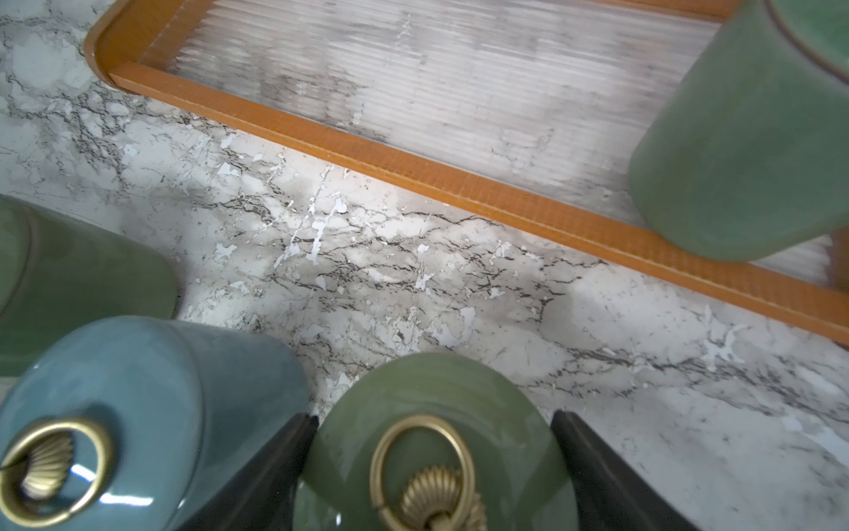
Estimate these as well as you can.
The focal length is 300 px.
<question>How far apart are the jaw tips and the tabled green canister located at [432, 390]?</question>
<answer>25 millimetres</answer>
